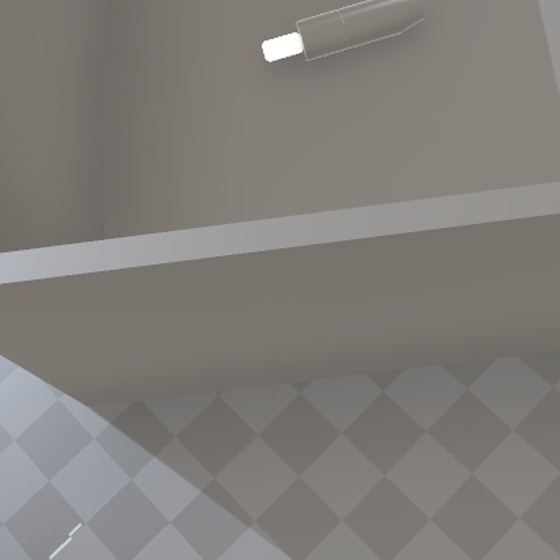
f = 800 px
in-plane offset from the gripper axis to pixel (416, 43) (meters; count right and up as positive) = [+0.020, +0.055]
the plug distance from fingertips (meters) = 0.163
pixel (340, 342) distance along gripper axis (meters) = 0.071
jaw alignment to pixel (340, 342) (meters; count right and up as positive) = [-0.002, +0.009]
